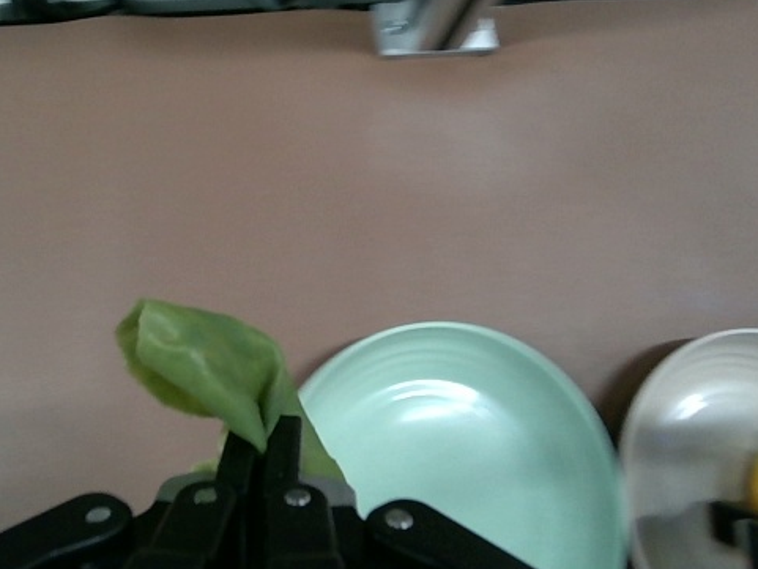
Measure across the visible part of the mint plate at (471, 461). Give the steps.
Real size ~ 18.3 cm
Edges: (313, 378), (621, 497)
Size in pixels = sqrt((621 - 313)**2 + (497 - 378)**2) = 330 px
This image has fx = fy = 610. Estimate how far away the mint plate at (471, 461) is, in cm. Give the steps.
Depth = focal length * real size / size in pixels = 610 * 18.3 / 330 = 33.8 cm
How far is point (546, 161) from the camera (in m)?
0.411
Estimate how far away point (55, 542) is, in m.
0.101
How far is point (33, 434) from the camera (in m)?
0.330
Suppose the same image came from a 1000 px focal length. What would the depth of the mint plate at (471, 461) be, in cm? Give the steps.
Depth = focal length * real size / size in pixels = 1000 * 18.3 / 330 = 55.5 cm
